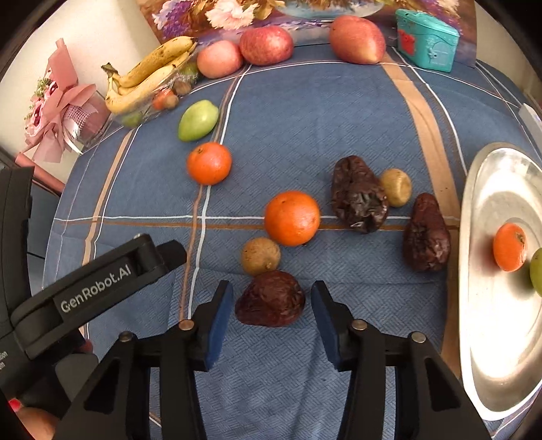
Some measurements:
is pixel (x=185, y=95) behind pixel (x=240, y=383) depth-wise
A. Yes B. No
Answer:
A
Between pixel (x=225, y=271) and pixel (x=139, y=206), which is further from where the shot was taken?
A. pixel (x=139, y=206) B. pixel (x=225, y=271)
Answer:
A
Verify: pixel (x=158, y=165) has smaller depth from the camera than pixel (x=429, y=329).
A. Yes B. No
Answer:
B
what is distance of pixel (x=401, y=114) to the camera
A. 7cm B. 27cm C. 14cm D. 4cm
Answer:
C
